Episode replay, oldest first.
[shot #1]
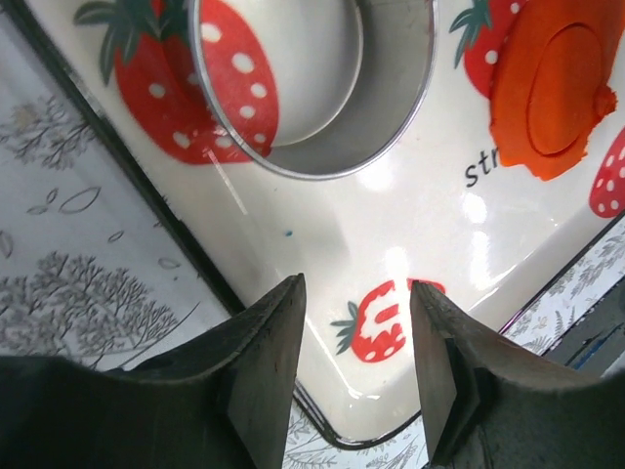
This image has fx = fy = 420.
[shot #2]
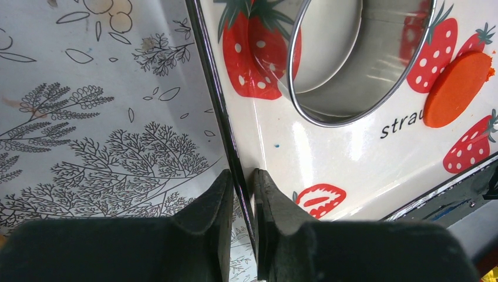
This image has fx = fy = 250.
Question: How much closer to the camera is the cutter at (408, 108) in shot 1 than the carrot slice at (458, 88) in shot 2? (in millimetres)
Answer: 68 mm.

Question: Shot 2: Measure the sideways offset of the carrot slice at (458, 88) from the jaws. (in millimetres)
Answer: Right: 171 mm.

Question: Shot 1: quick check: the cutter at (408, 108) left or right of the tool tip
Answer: Right.

